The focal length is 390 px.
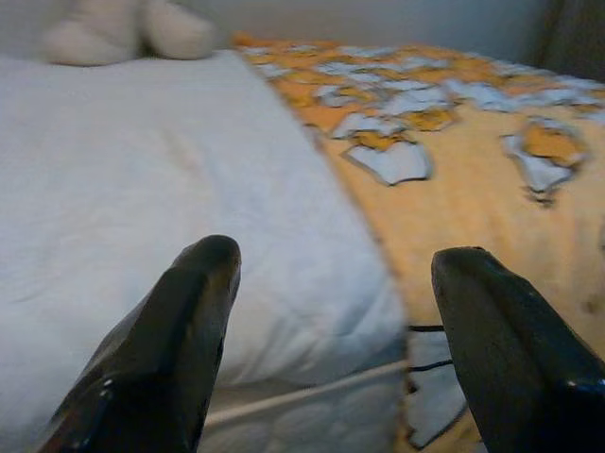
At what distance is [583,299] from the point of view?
433 mm

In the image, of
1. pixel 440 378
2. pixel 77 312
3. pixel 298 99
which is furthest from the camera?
pixel 298 99

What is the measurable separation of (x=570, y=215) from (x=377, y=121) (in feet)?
1.108

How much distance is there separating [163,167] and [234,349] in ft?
1.052

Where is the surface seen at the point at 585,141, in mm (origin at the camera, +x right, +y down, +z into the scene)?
(453, -141, 624)

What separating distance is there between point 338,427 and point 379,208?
0.249 meters

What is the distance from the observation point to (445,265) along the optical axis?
0.323 ft

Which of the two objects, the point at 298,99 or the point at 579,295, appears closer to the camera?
the point at 579,295

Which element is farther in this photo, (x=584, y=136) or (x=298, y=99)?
(x=298, y=99)

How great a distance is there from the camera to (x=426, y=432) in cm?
44.1

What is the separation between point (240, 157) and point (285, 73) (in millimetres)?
520

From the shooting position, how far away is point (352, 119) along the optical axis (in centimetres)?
68.5

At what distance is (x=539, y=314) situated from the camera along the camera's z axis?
0.067 m

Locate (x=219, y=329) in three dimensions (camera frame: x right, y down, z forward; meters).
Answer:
(-0.019, 0.023, 0.089)

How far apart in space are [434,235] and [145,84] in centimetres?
79.4

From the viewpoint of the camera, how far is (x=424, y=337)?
0.391m

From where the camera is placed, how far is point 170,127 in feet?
2.249

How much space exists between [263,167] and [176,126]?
23.3cm

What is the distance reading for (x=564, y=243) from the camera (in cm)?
43.5

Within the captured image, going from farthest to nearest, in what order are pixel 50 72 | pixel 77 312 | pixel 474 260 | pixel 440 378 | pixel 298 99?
pixel 50 72, pixel 298 99, pixel 440 378, pixel 77 312, pixel 474 260

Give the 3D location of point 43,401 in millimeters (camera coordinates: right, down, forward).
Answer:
(-203, 135, 304)

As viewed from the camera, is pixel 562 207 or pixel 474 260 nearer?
pixel 474 260

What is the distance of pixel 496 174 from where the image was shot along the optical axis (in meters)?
0.512
